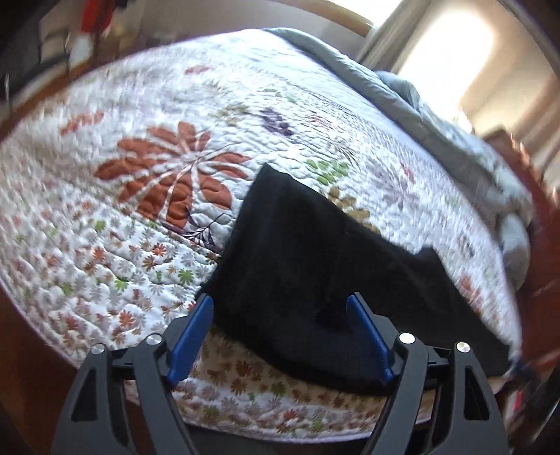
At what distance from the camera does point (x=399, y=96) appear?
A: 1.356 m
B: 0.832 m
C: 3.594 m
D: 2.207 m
B: 0.832 m
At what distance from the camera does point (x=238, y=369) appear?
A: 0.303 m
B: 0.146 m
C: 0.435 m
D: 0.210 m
B: 0.146 m
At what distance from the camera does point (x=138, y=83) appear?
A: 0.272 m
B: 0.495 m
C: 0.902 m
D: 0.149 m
A: 0.272 m
